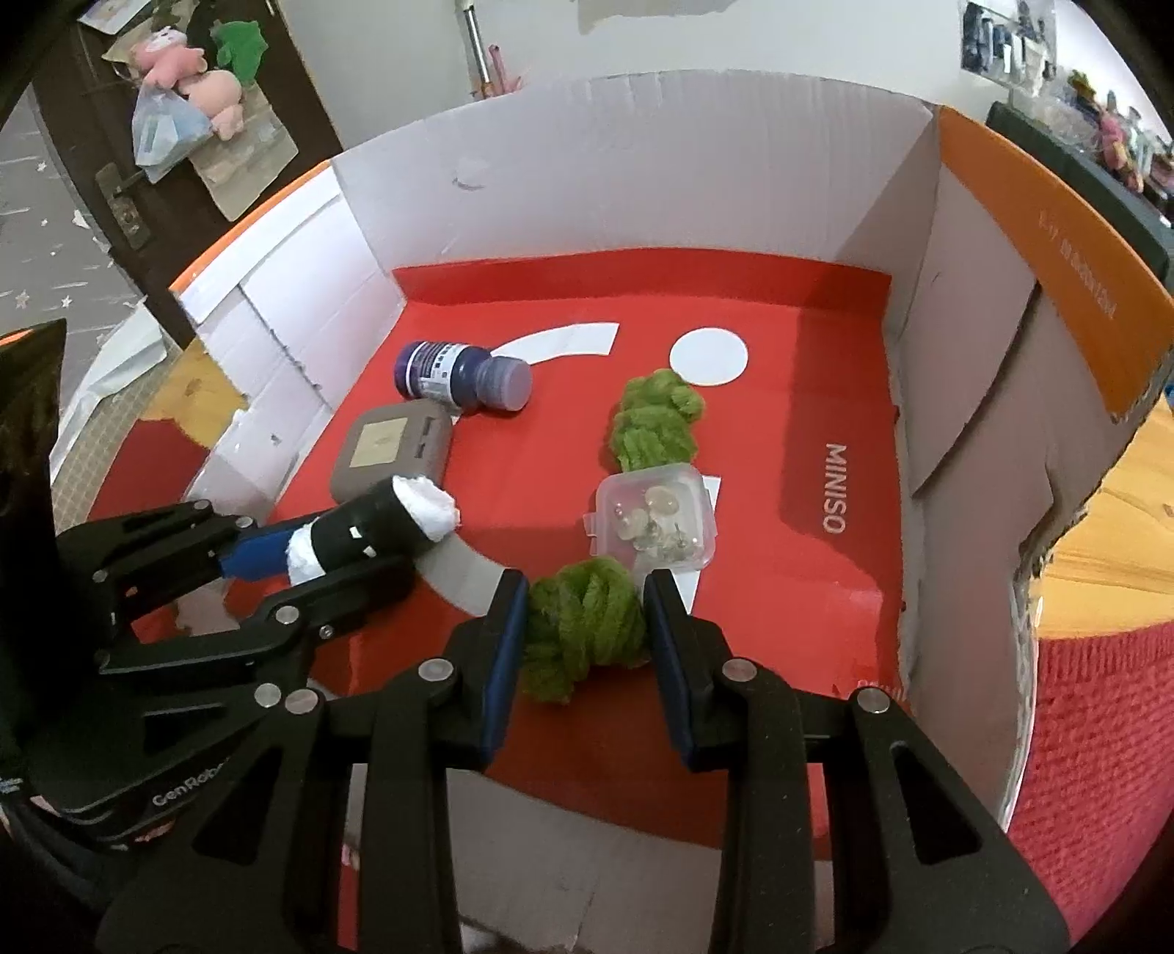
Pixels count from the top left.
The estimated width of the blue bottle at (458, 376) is 2.6 cm.
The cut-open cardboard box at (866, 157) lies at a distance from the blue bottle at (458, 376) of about 17.8 cm.
